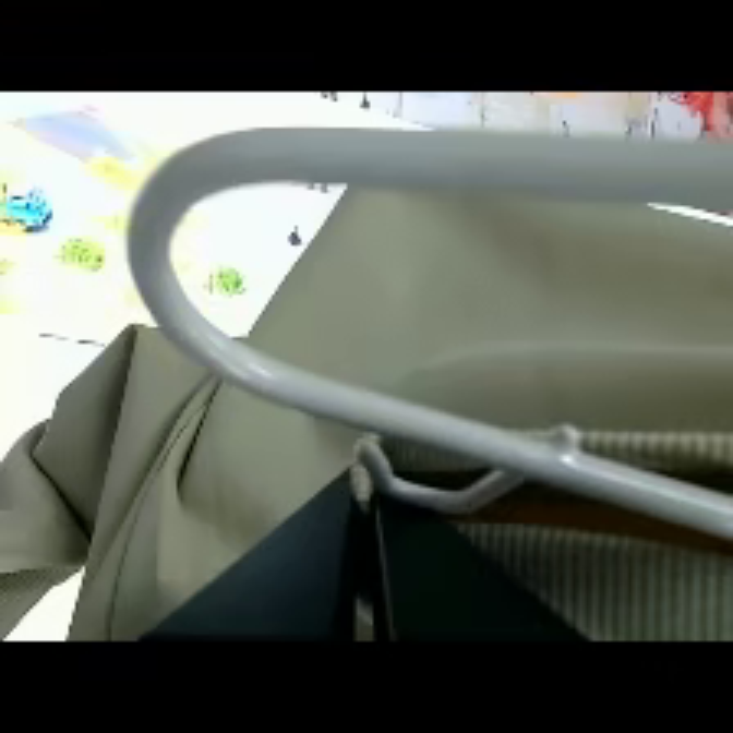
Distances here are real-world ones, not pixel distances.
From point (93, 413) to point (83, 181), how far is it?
0.12 m

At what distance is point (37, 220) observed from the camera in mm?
369

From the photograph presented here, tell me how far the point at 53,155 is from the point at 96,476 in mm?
158

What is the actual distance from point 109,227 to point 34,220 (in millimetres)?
34

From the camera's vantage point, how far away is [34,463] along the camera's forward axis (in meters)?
0.34

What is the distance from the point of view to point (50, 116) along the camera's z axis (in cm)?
37.6

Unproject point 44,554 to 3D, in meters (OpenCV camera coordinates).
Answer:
(-0.121, 0.071, 0.319)

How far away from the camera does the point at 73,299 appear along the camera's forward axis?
373 mm

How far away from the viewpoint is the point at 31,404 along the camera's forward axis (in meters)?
0.36

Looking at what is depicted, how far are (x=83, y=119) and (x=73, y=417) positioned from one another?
153mm

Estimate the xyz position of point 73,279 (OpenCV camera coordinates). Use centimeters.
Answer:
(-12.7, -4.7, 37.3)

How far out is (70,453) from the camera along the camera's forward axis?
32.8 cm

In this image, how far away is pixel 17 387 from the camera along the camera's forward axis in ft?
1.18

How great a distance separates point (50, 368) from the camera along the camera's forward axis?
367 mm

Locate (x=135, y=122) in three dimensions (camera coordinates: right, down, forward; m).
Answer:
(-0.103, -0.128, 0.392)

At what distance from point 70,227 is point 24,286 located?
3.6 cm

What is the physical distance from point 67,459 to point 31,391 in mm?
53

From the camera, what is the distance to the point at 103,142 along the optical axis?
0.38 meters
